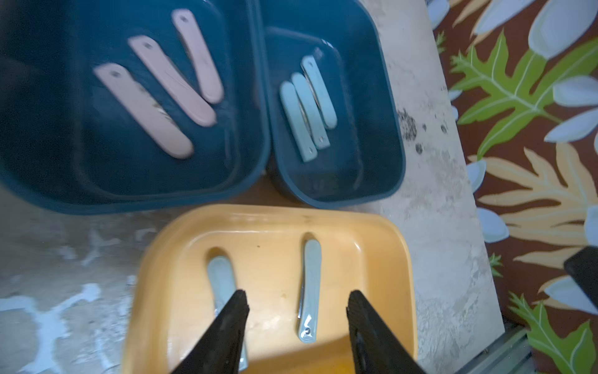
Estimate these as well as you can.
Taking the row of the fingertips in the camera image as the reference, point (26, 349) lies below it.
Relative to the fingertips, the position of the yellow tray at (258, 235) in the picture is higher.
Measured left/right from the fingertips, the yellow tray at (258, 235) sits 4.2cm left.
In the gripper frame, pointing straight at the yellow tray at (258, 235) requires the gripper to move down.
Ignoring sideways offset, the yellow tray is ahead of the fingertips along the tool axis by 11.5cm.
